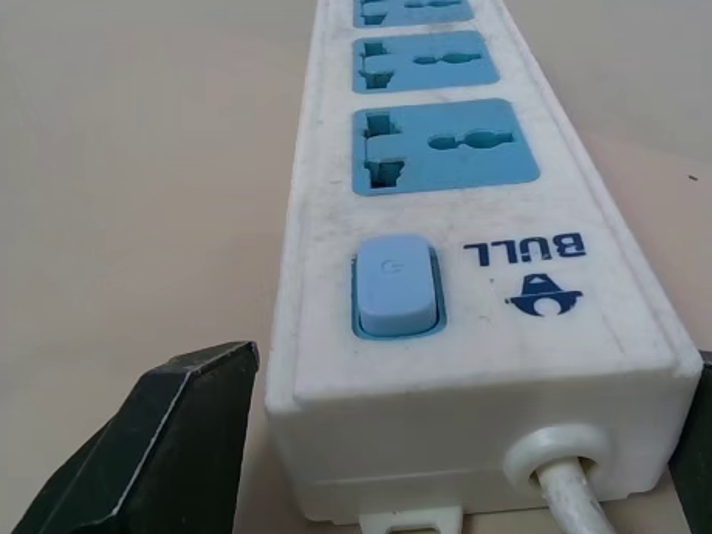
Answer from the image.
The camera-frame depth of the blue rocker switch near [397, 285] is 3 in.
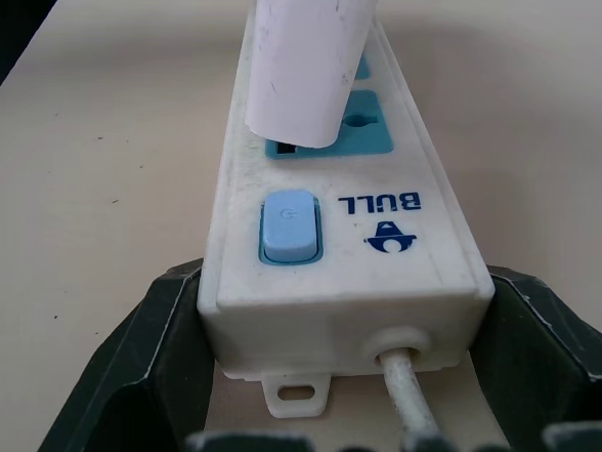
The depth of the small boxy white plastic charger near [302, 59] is 3 in.
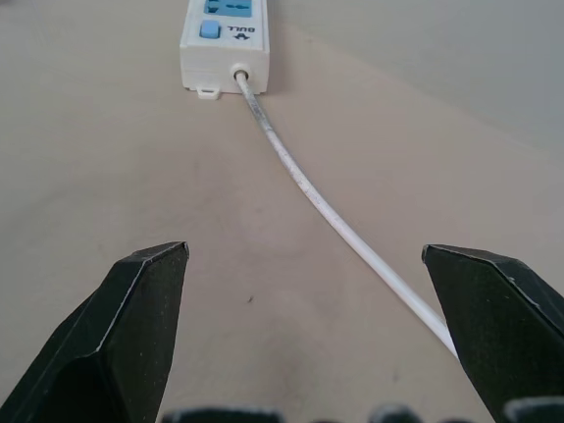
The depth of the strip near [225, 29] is 10 in.
